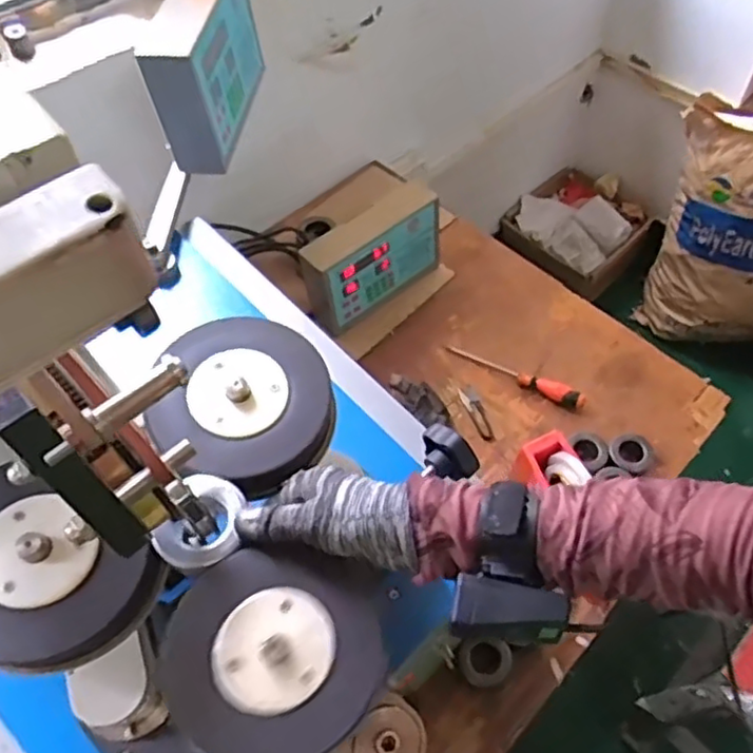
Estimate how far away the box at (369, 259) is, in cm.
106.4
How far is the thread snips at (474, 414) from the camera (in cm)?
101.5
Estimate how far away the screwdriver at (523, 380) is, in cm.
103.6
